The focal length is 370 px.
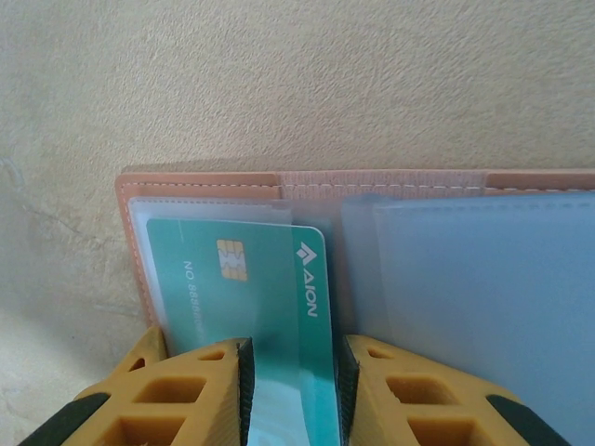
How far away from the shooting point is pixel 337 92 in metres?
0.079

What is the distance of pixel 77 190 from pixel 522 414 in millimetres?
137

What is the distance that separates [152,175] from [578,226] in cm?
10.2

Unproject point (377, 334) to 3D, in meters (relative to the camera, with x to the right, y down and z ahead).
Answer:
(0.020, 0.027, 0.087)

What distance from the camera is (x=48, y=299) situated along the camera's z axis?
15.4 centimetres

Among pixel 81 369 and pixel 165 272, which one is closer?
pixel 165 272

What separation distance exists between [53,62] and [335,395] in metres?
0.128

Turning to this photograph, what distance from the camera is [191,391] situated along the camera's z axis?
7.2 centimetres

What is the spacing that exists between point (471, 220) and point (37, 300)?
17.5 cm

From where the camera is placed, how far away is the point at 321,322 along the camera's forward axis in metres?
0.086

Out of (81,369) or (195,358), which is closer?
(195,358)

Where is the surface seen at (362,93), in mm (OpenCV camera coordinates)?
(14, -27, 77)

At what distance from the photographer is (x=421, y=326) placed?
7.9cm

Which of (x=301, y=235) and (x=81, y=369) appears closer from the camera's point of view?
(x=301, y=235)

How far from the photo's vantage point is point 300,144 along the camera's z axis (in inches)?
3.38

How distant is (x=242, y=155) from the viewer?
93 millimetres

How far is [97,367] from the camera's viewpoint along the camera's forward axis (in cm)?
15.4

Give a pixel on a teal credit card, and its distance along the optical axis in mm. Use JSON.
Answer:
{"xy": [270, 279], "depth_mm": 89}
